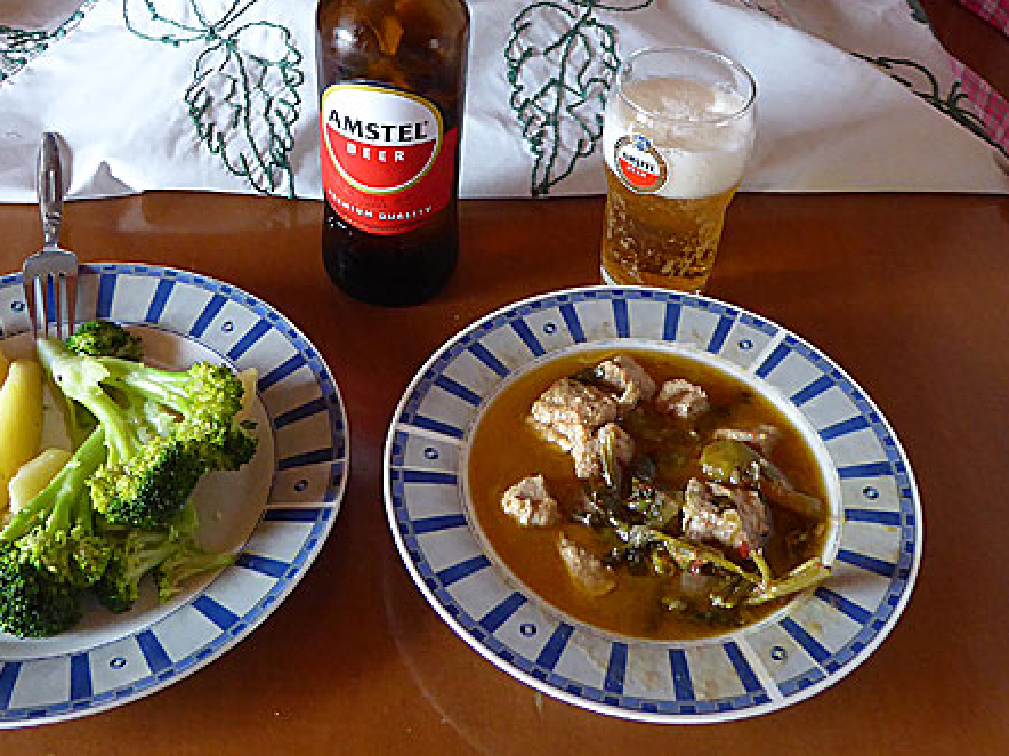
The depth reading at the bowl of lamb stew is 0.712 m.
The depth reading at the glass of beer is 0.801 m.
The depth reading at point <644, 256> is 0.840 m.
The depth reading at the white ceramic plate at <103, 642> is 0.652 m.
